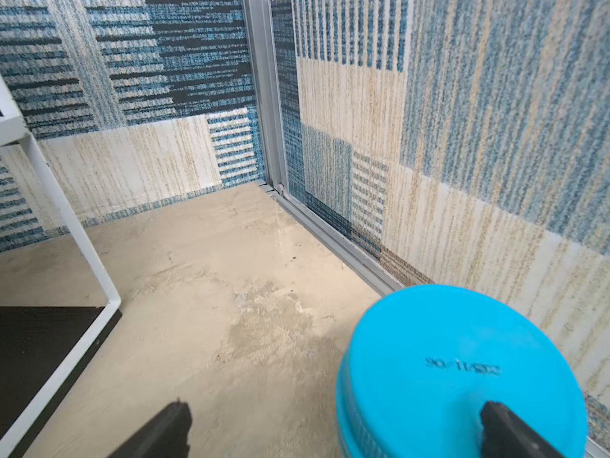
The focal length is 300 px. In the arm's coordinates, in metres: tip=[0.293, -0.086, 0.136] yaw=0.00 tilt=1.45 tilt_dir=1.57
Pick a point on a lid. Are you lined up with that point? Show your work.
Lid: pixel (460, 355)
Spot straight below the gripper: below the image
Error right in the image ≈ 0.050 m
Error up in the image ≈ 0.029 m
Image right, in the arm's axes = (cos(yaw), sin(yaw)) = (cos(0.00), sin(0.00)) = (1.000, 0.000)
Image up, in the arm's axes = (-sin(yaw), cos(yaw)) = (0.000, 1.000)
Move = error right × image right + error up × image up = 0.050 × (1.000, 0.000) + 0.029 × (0.000, 1.000) = (0.050, 0.029) m
New position = tip + move = (0.293, -0.086) + (0.050, 0.029) = (0.343, -0.057) m
Length of the move = √(0.050² + 0.029²) = 0.058 m
Lined up (within 0.02 m)? 0.058 ≥ 0.02, so no
